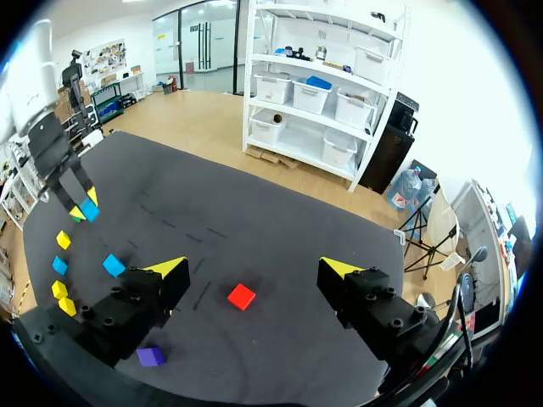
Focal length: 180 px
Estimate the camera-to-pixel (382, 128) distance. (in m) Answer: 1.018
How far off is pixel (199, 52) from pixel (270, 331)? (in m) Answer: 4.095
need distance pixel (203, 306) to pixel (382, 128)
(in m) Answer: 1.428
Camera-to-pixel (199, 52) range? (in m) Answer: 2.560
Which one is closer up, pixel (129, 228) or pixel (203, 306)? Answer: pixel (203, 306)
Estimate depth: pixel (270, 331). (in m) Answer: 0.219
